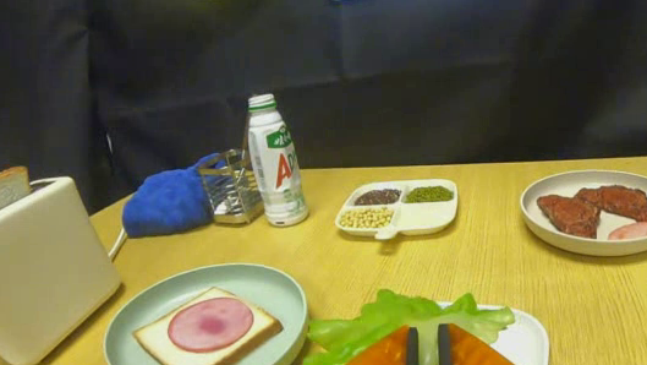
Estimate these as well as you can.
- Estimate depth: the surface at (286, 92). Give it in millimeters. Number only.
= 787
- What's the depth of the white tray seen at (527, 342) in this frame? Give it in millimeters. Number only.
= 242
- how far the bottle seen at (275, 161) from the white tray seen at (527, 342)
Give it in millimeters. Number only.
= 407
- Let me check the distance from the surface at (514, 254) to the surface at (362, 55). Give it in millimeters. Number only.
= 492
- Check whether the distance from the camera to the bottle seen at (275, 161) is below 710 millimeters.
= yes
